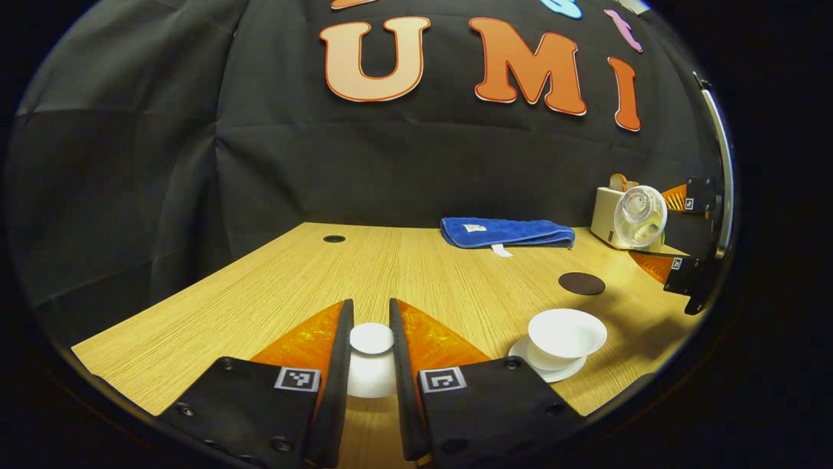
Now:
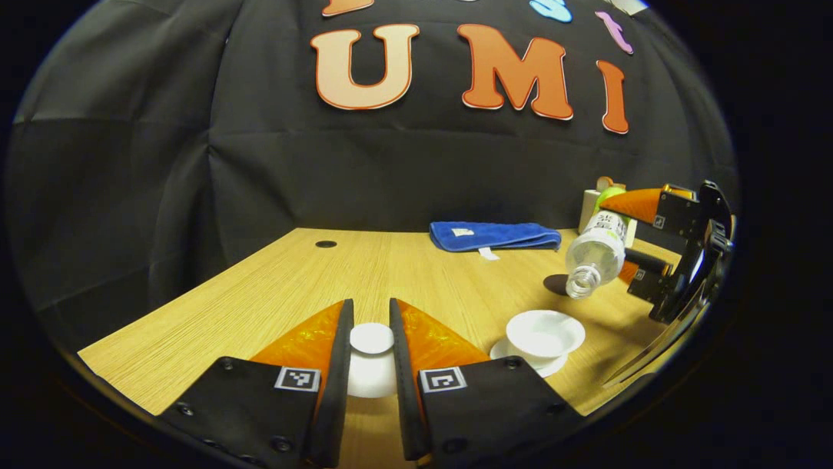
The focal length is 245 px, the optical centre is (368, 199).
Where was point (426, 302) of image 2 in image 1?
[439, 300]
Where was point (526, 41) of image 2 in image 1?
[537, 35]
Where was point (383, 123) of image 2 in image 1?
[394, 116]
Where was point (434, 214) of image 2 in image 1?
[445, 209]
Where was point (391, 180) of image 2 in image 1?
[402, 174]
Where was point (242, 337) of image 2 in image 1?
[244, 336]
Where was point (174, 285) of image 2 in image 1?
[177, 280]
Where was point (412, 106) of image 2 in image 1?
[423, 99]
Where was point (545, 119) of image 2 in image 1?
[559, 114]
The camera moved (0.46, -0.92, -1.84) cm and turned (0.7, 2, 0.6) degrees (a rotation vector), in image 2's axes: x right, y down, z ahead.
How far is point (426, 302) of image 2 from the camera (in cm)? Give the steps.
In image 1: (439, 300)
Lens distortion: too large to triangulate
Depth ≈ 34.0 cm
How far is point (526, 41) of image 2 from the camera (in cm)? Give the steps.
In image 1: (537, 35)
Lens distortion: too large to triangulate
Depth ≈ 48.1 cm
